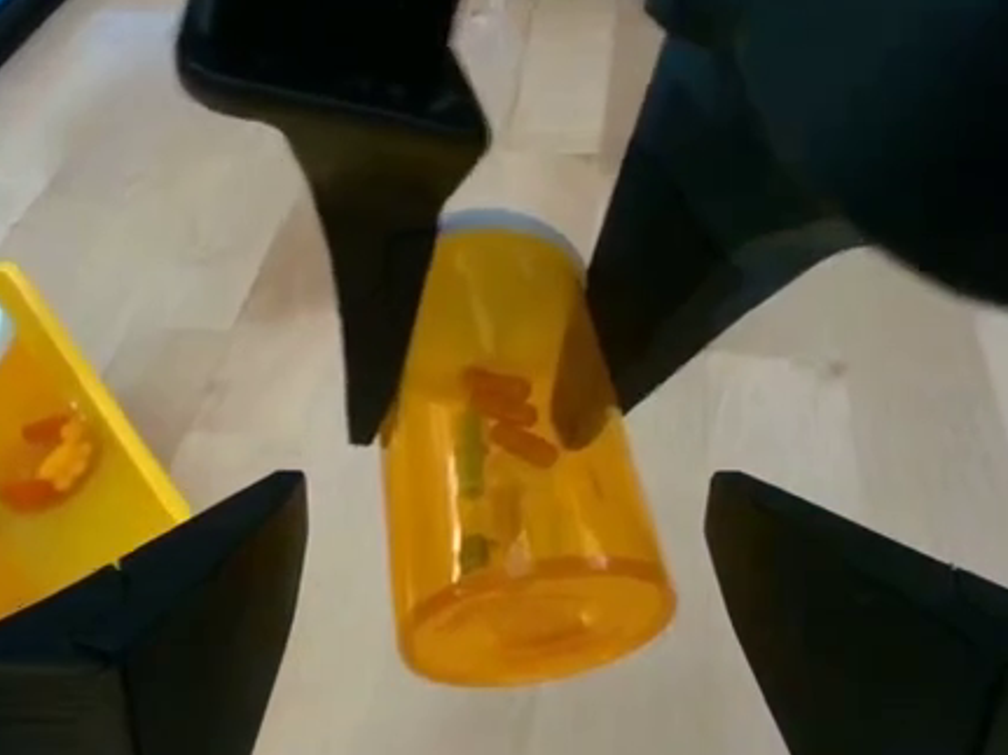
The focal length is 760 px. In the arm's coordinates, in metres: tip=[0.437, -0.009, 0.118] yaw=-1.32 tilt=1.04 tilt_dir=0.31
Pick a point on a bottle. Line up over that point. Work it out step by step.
Bottle: at (534, 597)
Going straight down, the gripper lands at: (509, 494)
Gap right in the image: about 0.002 m
Gap up in the image: about -0.016 m
Image right, in the arm's axes = (cos(yaw), sin(yaw)) = (cos(-1.32), sin(-1.32)) = (0.248, -0.969)
Image up, in the arm's axes = (-sin(yaw), cos(yaw)) = (0.969, 0.248)
Move = gap right * image right + gap up * image up = 0.002 * (0.248, -0.969) + (-0.016) * (0.969, 0.248) = (-0.015, -0.006) m
Target = tip + move = (0.437, -0.009) + (-0.015, -0.006) = (0.422, -0.015) m
Distance to move = sqrt((-0.015)^2 + (-0.006)^2) = 0.016 m
Lined up to begin with (within 0.02 m)? 0.016 < 0.02, so yes
